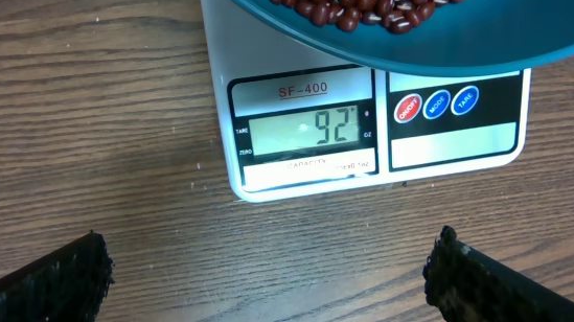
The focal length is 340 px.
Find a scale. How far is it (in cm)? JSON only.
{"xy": [336, 124], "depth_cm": 16.3}
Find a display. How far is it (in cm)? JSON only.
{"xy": [313, 129], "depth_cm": 16.2}
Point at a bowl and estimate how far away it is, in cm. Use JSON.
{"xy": [531, 18], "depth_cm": 10.2}
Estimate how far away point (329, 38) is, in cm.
12.1
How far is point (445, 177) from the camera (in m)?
0.190
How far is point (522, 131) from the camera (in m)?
0.171
